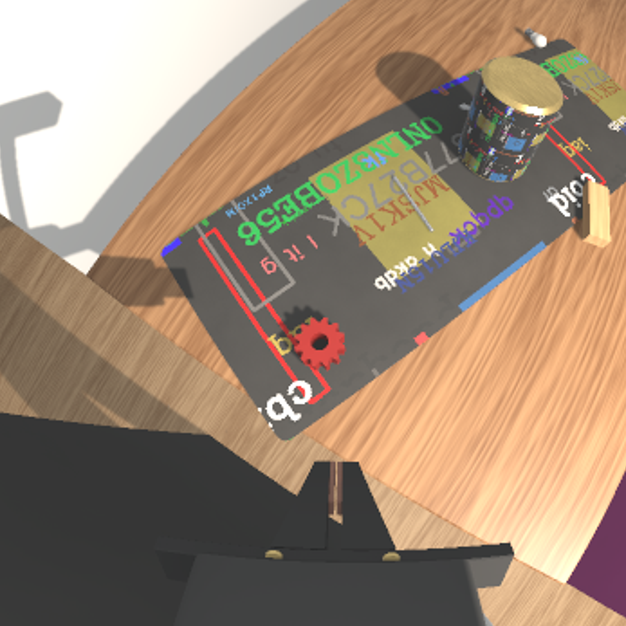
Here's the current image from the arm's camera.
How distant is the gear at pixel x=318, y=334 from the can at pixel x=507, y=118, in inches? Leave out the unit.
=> 9
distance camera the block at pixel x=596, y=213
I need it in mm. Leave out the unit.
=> 350
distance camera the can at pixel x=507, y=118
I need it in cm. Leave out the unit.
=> 30
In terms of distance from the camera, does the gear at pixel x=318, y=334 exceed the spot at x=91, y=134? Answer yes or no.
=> no
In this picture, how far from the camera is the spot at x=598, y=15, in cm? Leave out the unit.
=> 48
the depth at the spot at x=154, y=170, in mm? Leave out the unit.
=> 706
